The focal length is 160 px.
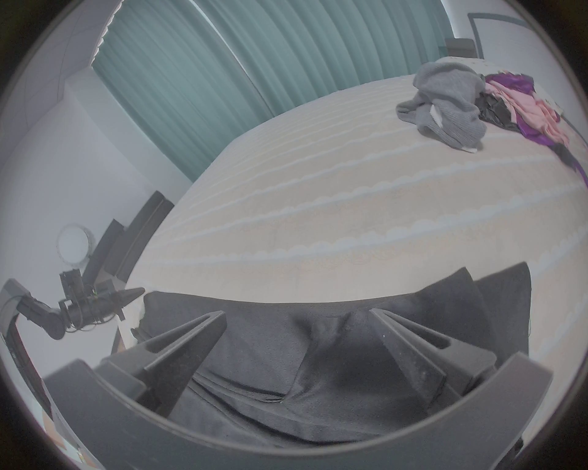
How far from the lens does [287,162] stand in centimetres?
35.4

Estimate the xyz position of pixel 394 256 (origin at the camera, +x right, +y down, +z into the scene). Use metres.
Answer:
(0.097, 0.021, 0.135)

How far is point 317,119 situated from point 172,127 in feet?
6.710

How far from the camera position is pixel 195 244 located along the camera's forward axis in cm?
33.6

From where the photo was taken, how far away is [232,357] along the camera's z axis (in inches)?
5.61

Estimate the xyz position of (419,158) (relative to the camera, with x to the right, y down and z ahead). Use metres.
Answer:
(0.187, -0.113, 0.183)

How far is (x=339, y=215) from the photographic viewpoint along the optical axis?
19.5 centimetres

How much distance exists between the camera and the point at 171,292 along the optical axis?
0.904 feet

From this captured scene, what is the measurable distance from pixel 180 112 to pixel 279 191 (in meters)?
2.039

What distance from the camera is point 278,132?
0.584m

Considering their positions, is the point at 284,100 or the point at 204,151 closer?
the point at 284,100

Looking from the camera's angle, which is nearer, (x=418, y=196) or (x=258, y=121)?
(x=418, y=196)

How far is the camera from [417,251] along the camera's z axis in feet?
0.413

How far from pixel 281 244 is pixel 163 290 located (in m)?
0.326

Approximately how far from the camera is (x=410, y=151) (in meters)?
0.199

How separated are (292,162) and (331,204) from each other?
18.5 centimetres

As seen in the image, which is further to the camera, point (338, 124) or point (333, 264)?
point (338, 124)

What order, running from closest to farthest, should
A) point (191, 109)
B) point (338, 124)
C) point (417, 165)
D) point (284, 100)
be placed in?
point (417, 165) < point (338, 124) < point (284, 100) < point (191, 109)

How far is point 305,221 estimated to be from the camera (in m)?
0.216

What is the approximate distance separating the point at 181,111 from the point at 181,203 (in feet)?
4.921

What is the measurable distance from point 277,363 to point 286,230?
162 millimetres

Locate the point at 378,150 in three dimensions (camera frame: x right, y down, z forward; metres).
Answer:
(0.147, -0.145, 0.234)

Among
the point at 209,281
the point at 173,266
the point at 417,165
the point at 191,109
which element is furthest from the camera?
the point at 191,109
